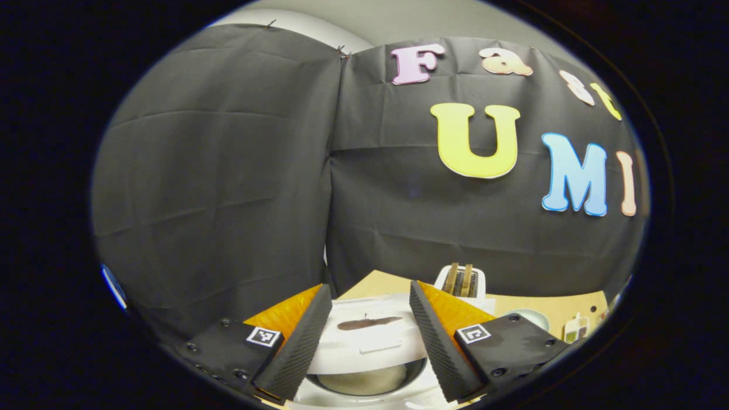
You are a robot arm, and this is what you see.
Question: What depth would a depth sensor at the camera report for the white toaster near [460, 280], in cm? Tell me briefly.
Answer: In camera coordinates, the white toaster near [460, 280] has a depth of 39.9 cm.

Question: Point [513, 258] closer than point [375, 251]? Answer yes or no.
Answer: yes

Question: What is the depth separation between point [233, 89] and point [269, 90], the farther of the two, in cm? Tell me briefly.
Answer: The distance from the camera to point [269, 90] exceeds that to point [233, 89] by 12.9 cm.

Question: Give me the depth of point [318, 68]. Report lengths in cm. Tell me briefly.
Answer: Looking through the camera, point [318, 68] is about 74.7 cm away.

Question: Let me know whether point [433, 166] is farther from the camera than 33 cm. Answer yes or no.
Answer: yes

